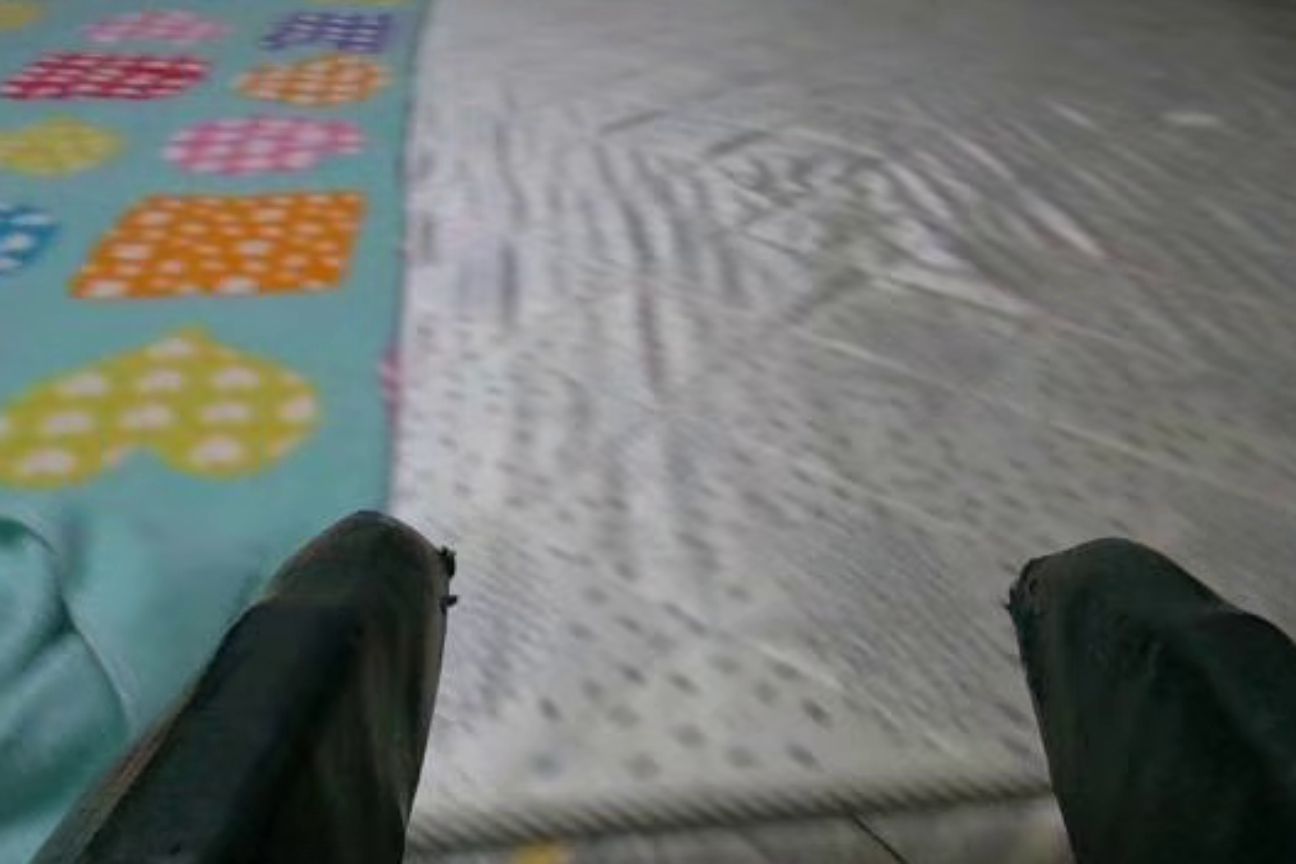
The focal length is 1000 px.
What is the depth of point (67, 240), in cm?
55.9
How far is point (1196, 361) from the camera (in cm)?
50.8
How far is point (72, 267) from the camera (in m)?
0.53
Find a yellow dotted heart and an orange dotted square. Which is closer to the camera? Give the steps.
Yellow dotted heart: pixel (218, 411), depth ≈ 42.8 cm
Orange dotted square: pixel (186, 245), depth ≈ 55.9 cm
Compare the depths: 42.8 < 55.9
Answer: yellow dotted heart
